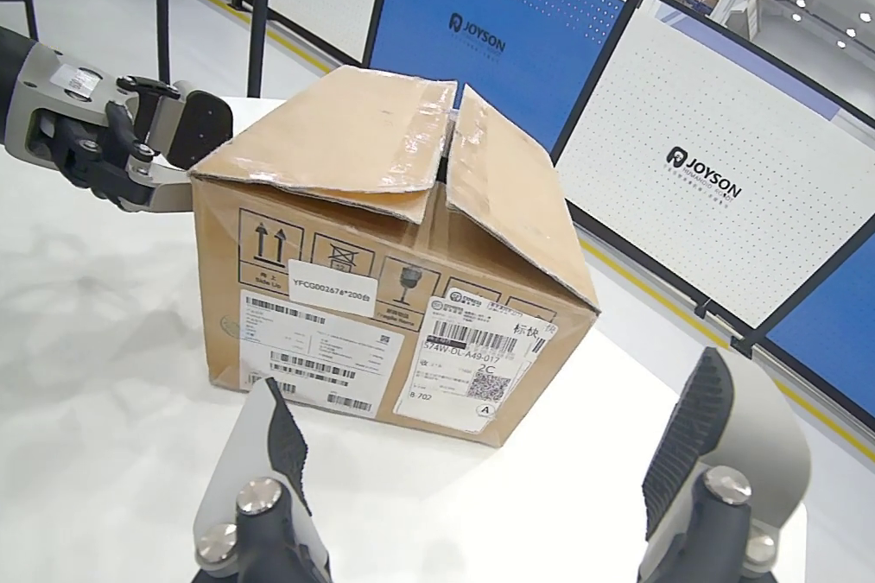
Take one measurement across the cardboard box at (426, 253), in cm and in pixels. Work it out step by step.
Physical size ≈ 23.1 cm
Edges: (194, 203), (594, 290)
Size in the image = sqrt((594 - 194)^2 + (290 - 203)^2) = 409 px
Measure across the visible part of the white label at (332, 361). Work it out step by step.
Physical size ≈ 10.1 cm
Edges: (240, 336), (389, 377)
Size in the image = sqrt((389 - 240)^2 + (377 - 336)^2) = 155 px
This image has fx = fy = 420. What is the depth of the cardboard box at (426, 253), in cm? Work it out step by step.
Distance from the camera = focal length * physical size / size in the image = 420 * 23.1 / 409 = 23.7 cm
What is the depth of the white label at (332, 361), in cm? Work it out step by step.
Distance from the camera = focal length * physical size / size in the image = 420 * 10.1 / 155 = 27.4 cm
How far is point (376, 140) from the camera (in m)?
0.283
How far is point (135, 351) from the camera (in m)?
0.308
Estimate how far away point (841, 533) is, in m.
1.492
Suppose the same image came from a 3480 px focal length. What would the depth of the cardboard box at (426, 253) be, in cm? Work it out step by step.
Distance from the camera = focal length * physical size / size in the image = 3480 * 23.1 / 409 = 196.5 cm
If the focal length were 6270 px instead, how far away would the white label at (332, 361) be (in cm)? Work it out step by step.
Distance from the camera = focal length * physical size / size in the image = 6270 * 10.1 / 155 = 408.6 cm
